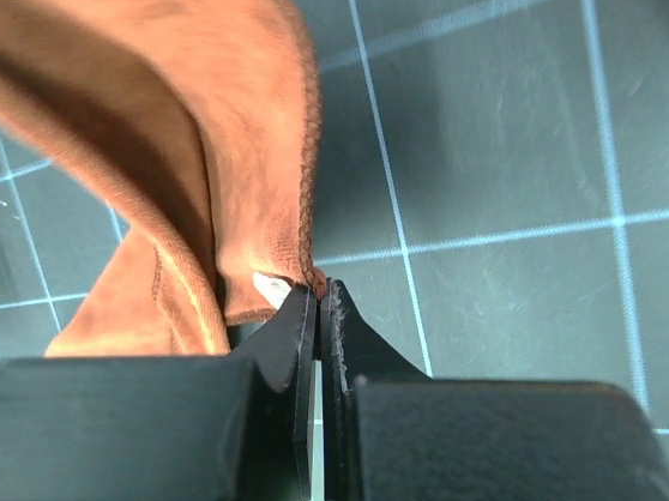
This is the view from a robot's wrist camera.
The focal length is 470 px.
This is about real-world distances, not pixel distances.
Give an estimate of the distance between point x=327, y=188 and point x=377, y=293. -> 2.7 inches.
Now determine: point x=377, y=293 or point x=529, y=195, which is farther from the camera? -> Point x=377, y=293.
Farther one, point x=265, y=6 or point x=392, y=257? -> Point x=392, y=257.
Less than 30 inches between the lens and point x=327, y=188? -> Yes.
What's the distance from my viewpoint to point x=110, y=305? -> 12.2 inches.
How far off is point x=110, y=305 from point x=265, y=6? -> 9.8 inches.
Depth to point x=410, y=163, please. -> 9.9 inches.
